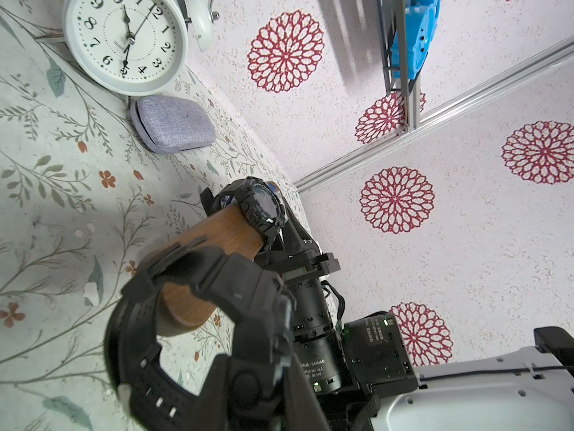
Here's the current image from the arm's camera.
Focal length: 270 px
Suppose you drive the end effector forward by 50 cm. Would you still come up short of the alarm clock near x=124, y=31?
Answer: No.
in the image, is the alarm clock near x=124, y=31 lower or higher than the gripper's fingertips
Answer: Higher.
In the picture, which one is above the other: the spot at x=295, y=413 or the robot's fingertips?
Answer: The robot's fingertips.
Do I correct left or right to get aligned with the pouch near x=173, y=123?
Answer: left
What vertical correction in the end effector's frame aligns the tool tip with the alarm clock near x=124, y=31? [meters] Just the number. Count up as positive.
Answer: 0.113
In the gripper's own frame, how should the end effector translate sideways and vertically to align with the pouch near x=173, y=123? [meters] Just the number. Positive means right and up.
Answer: -0.097, 0.034
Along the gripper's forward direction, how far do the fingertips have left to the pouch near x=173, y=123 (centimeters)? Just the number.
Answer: 25.0
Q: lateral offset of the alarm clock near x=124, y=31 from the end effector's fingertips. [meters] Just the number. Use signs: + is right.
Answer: -0.117
